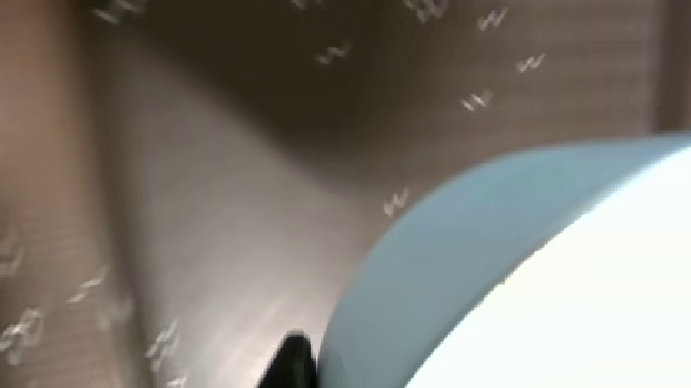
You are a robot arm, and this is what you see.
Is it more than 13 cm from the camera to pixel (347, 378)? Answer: No.
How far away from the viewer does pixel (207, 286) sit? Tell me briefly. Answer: Depth: 20.7 cm.
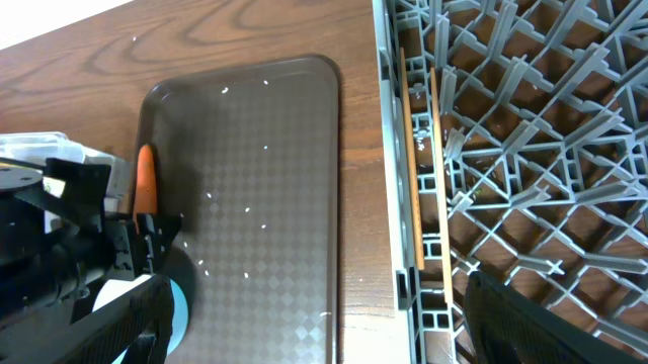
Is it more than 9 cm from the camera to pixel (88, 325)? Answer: No.
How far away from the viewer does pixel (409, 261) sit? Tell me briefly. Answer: Depth: 28.0 cm.
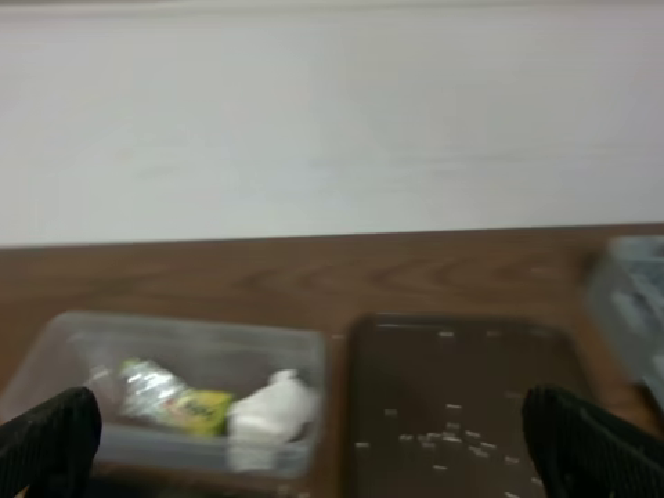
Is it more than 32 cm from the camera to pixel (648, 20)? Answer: Yes.
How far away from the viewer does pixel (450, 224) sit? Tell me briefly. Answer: Depth: 76.5 cm.
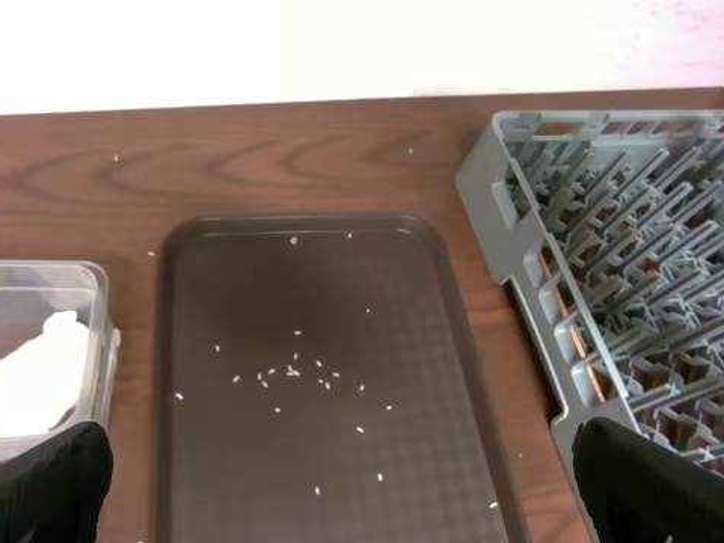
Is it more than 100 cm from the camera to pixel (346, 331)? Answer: No.
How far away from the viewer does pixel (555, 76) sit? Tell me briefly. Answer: Depth: 72.6 cm.
